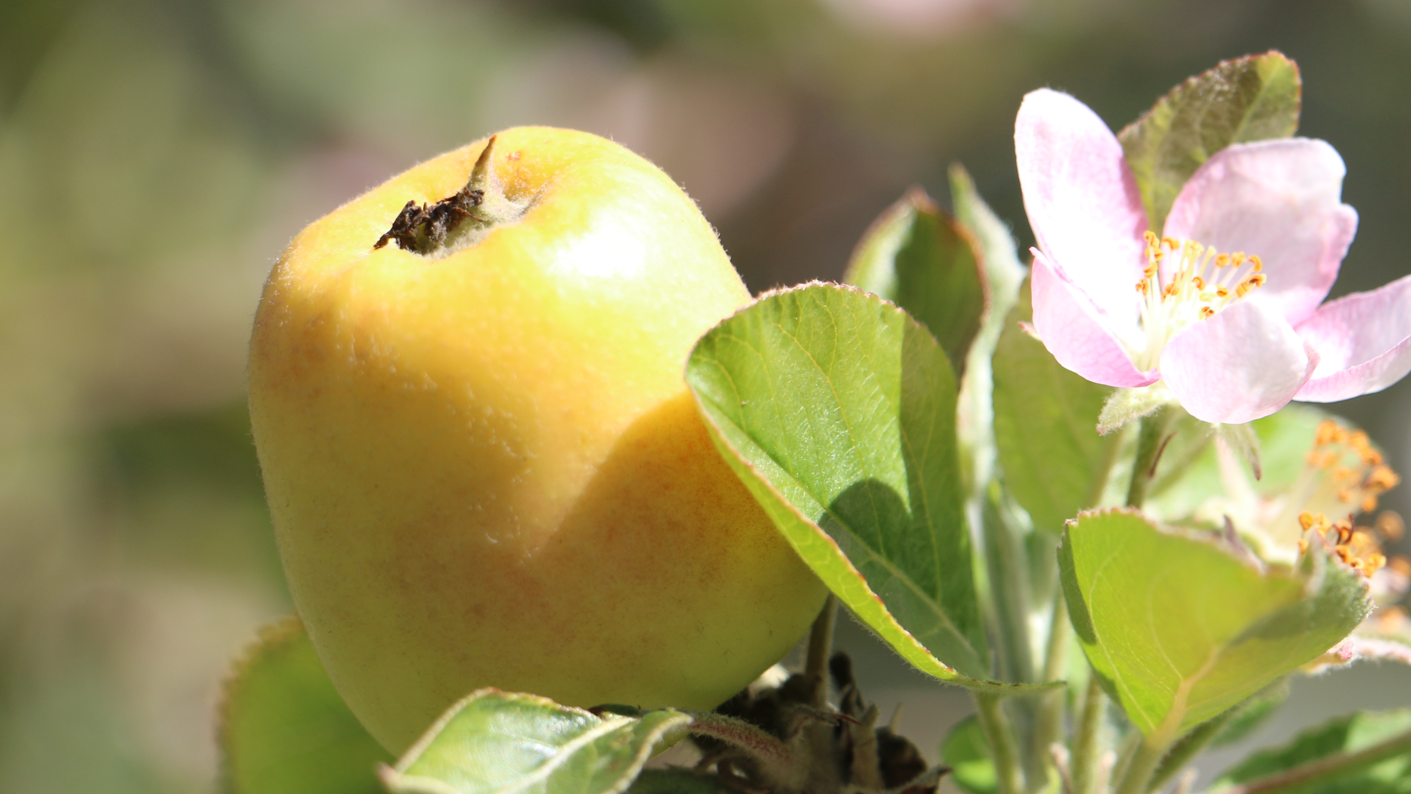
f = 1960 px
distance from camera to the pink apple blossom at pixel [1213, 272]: 17.1 centimeters
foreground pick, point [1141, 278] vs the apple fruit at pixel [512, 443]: the apple fruit at pixel [512, 443]
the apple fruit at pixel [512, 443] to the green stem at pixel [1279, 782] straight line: 8.0 centimeters
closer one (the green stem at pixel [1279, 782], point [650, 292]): point [650, 292]
